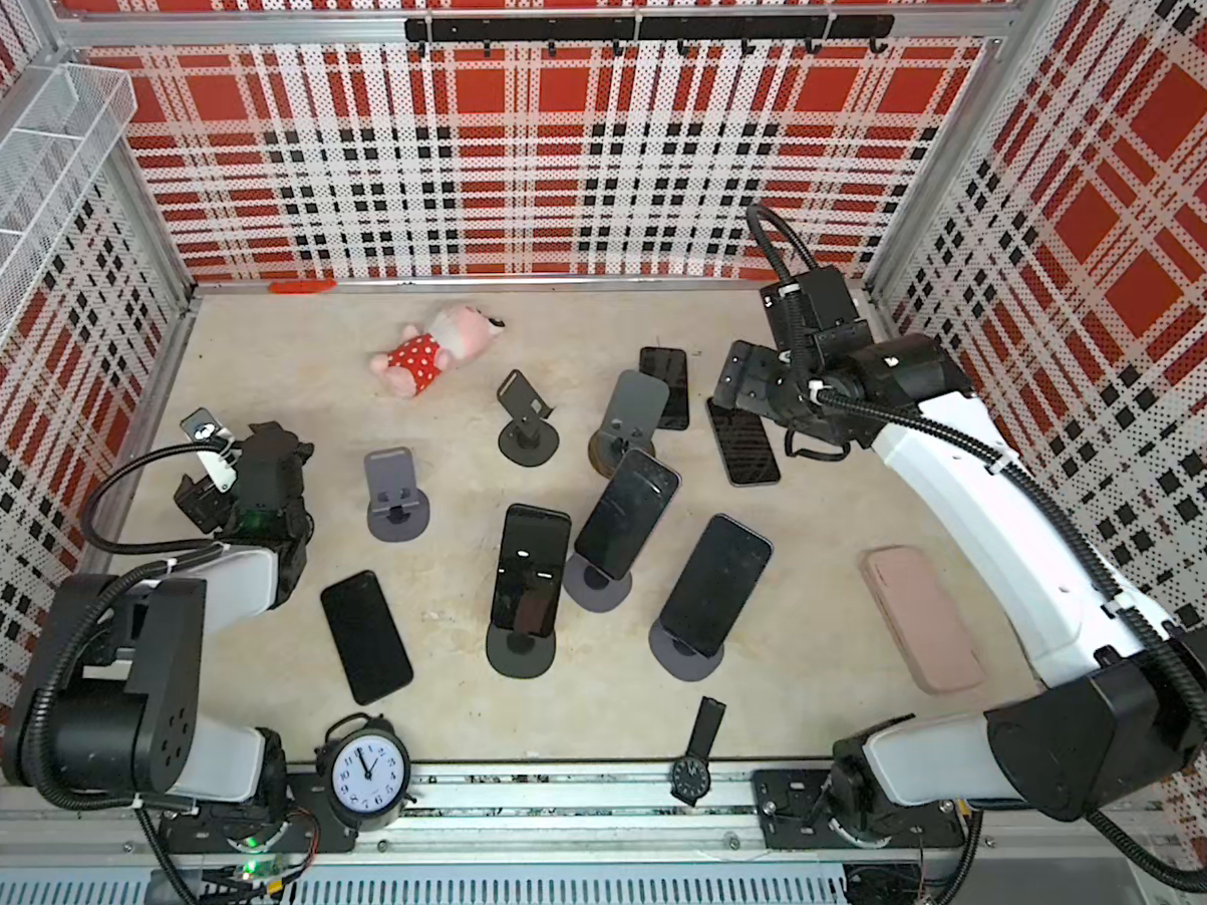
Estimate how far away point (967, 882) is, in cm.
69.2
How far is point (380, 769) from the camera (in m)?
0.752
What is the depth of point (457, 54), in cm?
96.5
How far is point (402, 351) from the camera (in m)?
1.073
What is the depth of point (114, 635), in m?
0.500
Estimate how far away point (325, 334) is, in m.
1.180
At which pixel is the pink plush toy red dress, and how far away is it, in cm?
(461, 334), 108.1 cm
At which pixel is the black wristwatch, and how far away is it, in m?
(689, 780), 0.765 m
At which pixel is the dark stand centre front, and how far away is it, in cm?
(513, 653), 85.4 cm
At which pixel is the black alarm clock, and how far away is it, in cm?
(363, 760), 75.3 cm
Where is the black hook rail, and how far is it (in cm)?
(551, 30), 90.1 cm
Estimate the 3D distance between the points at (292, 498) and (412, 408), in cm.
34.4
